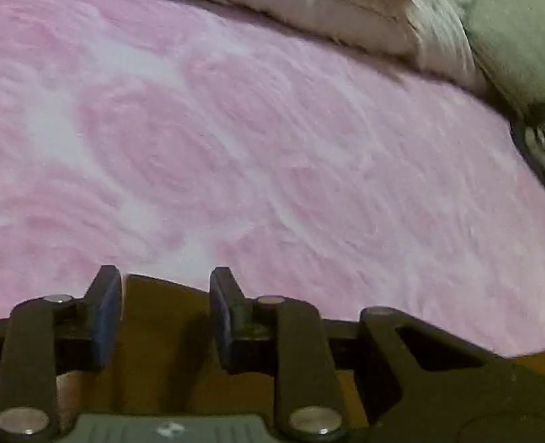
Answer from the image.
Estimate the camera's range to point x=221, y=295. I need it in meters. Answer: 0.123 m
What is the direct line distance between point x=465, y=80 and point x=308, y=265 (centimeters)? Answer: 72.9 cm
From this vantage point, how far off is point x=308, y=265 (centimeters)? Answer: 31.5 cm
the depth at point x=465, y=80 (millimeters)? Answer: 884 mm
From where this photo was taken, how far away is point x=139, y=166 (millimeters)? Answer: 290 mm
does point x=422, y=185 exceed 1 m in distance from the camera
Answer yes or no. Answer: No
